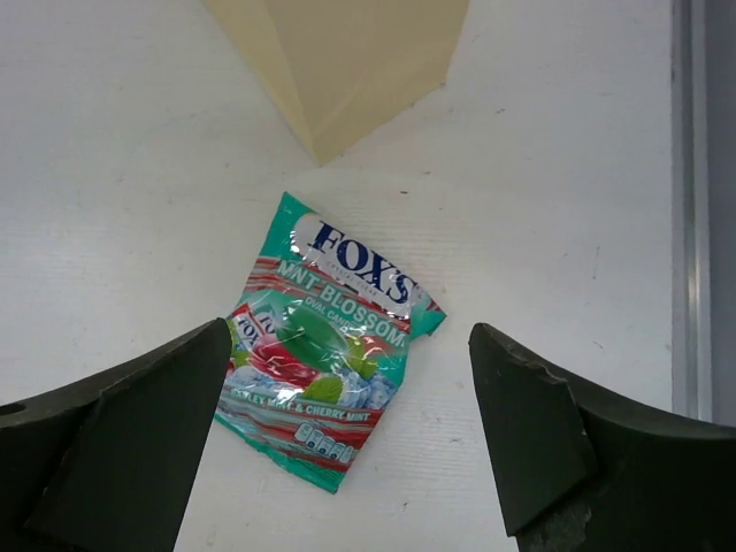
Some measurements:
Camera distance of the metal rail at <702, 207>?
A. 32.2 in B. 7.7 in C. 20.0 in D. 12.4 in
D.
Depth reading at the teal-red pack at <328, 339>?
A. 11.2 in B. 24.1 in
A.
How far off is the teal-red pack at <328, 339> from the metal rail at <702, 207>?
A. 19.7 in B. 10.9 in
B.
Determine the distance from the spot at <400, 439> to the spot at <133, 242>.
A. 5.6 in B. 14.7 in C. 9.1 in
C.
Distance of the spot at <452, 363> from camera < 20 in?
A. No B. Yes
B.
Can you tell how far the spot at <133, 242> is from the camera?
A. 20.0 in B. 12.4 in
B.
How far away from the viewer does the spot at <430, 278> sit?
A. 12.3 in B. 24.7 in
A.
